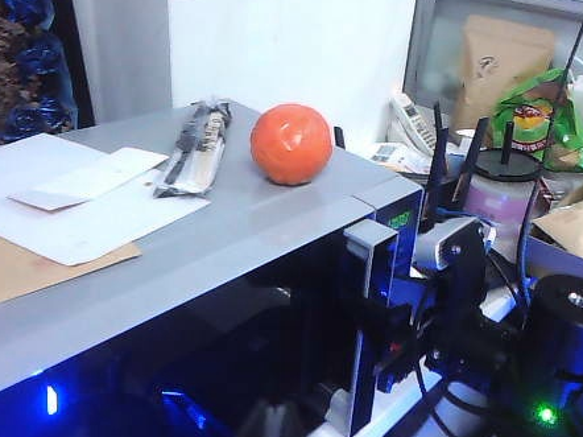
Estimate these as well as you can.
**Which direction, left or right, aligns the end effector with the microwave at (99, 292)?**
left

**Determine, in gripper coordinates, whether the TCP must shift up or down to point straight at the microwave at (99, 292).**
down

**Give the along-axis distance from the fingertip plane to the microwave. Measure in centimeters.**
24.5

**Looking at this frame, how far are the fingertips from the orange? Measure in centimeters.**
43.7

